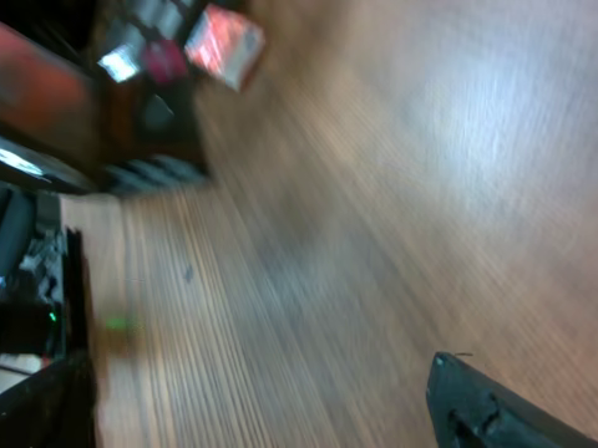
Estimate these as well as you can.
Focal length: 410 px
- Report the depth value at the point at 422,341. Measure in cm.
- 20.0 cm
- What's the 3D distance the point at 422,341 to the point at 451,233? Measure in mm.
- 54 mm
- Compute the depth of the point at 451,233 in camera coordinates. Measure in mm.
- 205 mm
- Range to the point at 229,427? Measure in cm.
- 26.7 cm
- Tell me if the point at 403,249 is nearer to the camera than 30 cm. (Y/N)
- Y
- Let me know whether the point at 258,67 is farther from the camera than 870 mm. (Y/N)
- N
